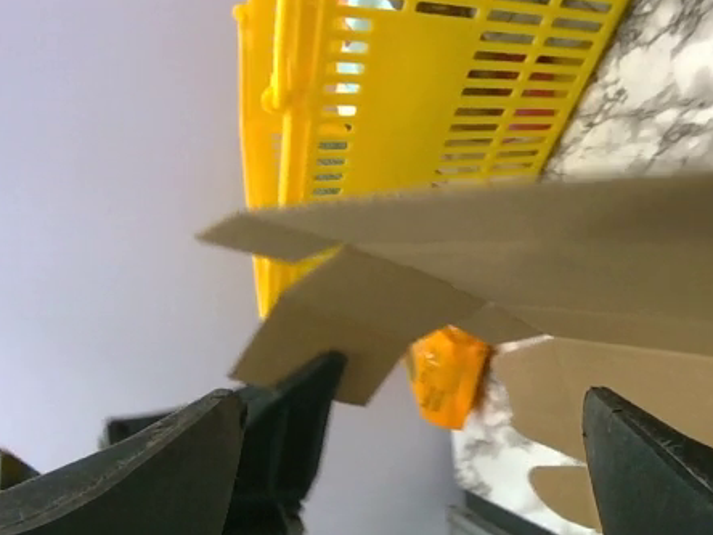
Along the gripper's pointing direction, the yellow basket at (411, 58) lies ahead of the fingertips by 0.31m.
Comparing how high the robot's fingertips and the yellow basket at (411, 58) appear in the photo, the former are lower.
